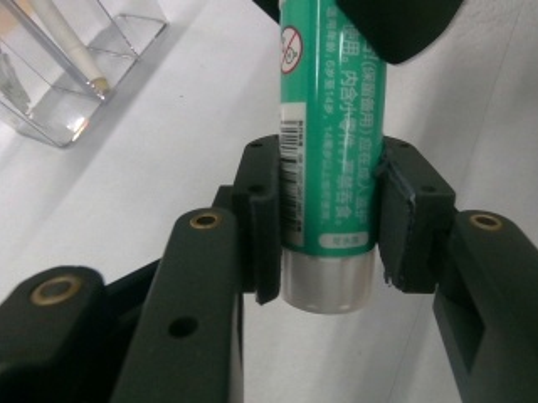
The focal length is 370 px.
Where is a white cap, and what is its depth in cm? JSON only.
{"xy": [327, 282], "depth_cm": 10.1}
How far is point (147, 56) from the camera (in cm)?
26.7
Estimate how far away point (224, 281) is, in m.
0.062
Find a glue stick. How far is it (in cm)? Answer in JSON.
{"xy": [332, 64], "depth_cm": 8.7}
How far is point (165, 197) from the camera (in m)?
0.203
